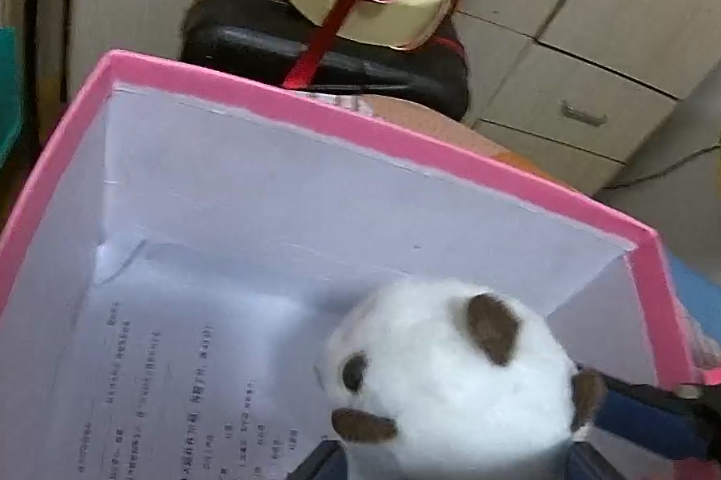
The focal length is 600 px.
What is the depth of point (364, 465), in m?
0.144
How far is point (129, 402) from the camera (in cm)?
20.0
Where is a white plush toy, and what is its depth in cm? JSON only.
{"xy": [449, 386], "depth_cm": 13.7}
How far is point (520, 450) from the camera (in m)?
0.136
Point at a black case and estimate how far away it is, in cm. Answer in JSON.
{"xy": [240, 25], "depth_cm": 56.6}
